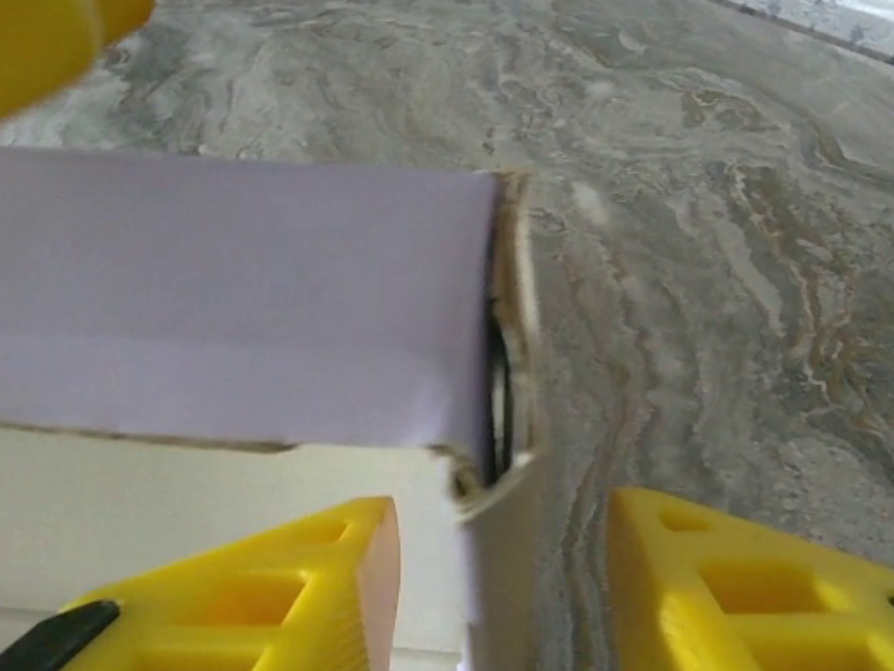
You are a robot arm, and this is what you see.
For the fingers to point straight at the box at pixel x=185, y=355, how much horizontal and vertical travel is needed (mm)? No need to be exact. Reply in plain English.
28 mm to the left and 39 mm up, then it's aligned.
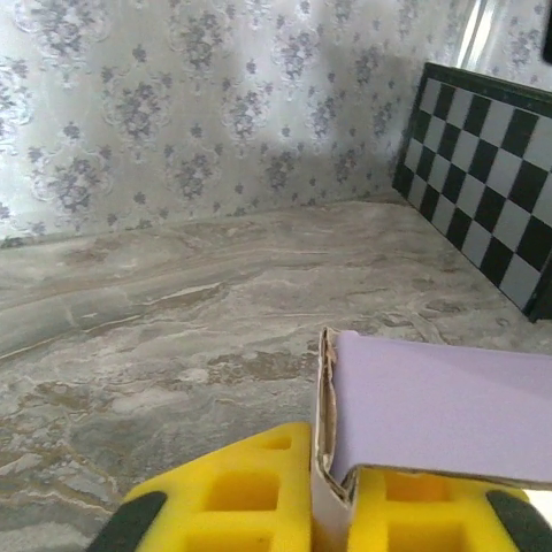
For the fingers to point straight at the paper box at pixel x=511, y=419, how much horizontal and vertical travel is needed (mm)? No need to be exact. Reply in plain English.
32 mm to the right and 17 mm up, then it's aligned.
